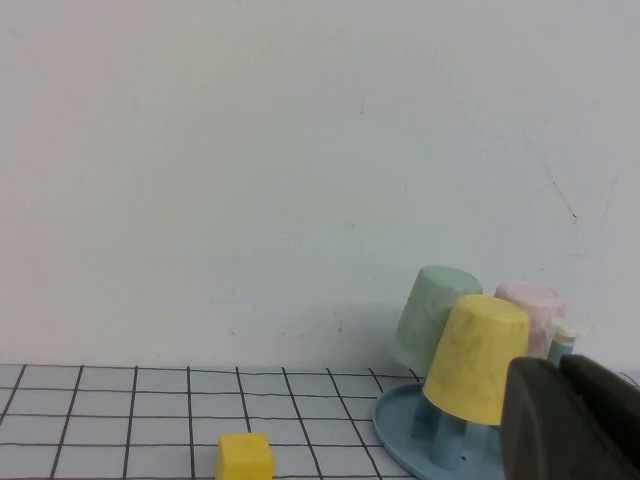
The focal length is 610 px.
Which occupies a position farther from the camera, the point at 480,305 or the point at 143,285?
the point at 143,285

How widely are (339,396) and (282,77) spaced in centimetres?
30.2

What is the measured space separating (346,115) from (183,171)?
15.9cm

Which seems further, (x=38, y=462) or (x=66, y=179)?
(x=66, y=179)

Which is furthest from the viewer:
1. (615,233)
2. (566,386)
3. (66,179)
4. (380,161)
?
(615,233)

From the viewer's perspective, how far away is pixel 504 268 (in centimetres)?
66.8

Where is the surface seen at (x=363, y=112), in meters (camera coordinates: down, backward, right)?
(-0.126, -0.574, 0.040)

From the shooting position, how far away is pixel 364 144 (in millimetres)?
582

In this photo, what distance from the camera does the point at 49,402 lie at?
1.625ft

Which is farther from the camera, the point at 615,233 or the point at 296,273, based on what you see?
the point at 615,233

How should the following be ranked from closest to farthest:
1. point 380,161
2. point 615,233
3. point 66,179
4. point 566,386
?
1. point 566,386
2. point 66,179
3. point 380,161
4. point 615,233

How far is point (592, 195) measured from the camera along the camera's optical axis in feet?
2.209

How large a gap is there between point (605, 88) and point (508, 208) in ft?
0.518

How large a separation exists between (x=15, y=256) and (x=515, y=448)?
0.510 meters

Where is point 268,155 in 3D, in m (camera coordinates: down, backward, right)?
(-0.083, -0.560, -0.049)

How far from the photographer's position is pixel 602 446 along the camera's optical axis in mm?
79

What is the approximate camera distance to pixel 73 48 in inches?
19.41

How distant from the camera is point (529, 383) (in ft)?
0.323

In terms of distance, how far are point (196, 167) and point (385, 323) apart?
0.839ft

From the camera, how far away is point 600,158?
2.171 feet

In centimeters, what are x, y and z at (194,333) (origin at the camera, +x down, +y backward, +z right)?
(8.4, -58.5, -12.2)

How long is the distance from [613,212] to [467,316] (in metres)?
0.334

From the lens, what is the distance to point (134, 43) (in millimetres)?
504
